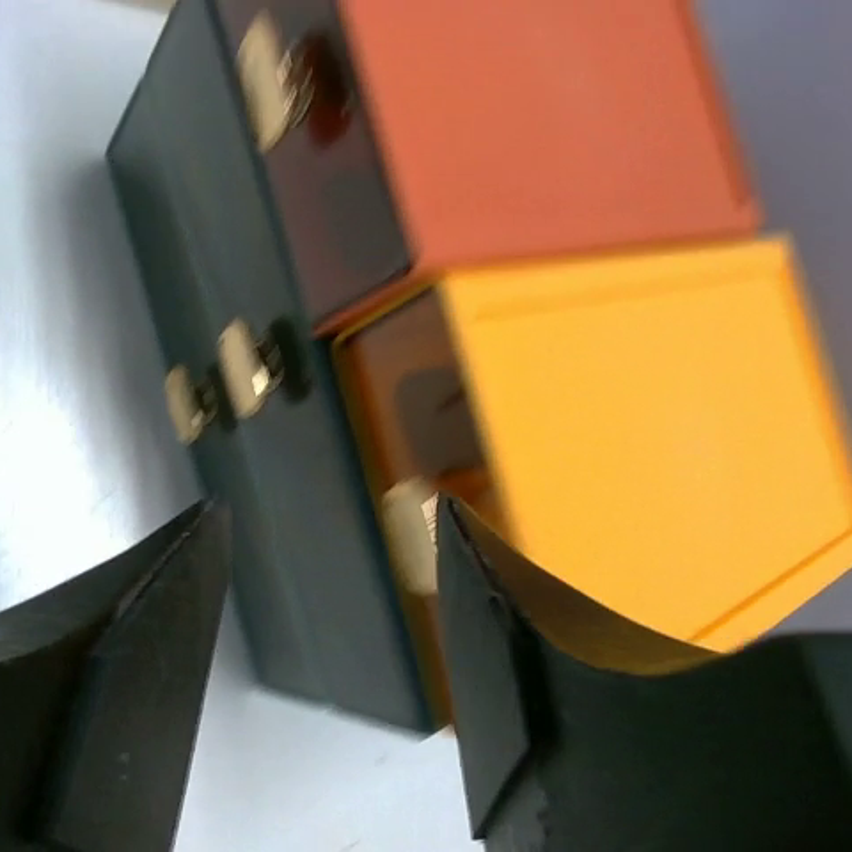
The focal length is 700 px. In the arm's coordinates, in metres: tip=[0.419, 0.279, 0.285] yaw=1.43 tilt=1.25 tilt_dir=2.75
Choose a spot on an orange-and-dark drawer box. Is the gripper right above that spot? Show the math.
Orange-and-dark drawer box: at (457, 134)
Where the gripper would land: (266, 529)
Offset right in the image ≈ 0.061 m
Offset up in the image ≈ 0.139 m
Image right, in the arm's axes = (cos(yaw), sin(yaw)) = (cos(1.43), sin(1.43)) = (0.140, 0.990)
Image up, in the arm's axes = (-sin(yaw), cos(yaw)) = (-0.990, 0.140)
Move = offset right × image right + offset up × image up = 0.061 × (0.140, 0.990) + 0.139 × (-0.990, 0.140) = (-0.129, 0.080) m
New position = tip + move = (0.419, 0.279) + (-0.129, 0.080) = (0.290, 0.359) m
Length of the move = √((-0.129)² + 0.080²) = 0.152 m
Lined up (within 0.02 m)? 0.152 ≥ 0.02, so no
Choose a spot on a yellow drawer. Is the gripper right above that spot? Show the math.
Yellow drawer: at (666, 435)
Where the gripper would land: (266, 529)
Offset right in the image ≈ 0.165 m
Offset up in the image ≈ 0.049 m
Image right, in the arm's axes = (cos(yaw), sin(yaw)) = (cos(1.43), sin(1.43)) = (0.140, 0.990)
Image up, in the arm's axes = (-sin(yaw), cos(yaw)) = (-0.990, 0.140)
Move = offset right × image right + offset up × image up = 0.165 × (0.140, 0.990) + 0.049 × (-0.990, 0.140) = (-0.025, 0.170) m
New position = tip + move = (0.419, 0.279) + (-0.025, 0.170) = (0.394, 0.449) m
Length of the move = √((-0.025)² + 0.170²) = 0.172 m
Lined up (within 0.02 m)? 0.172 ≥ 0.02, so no
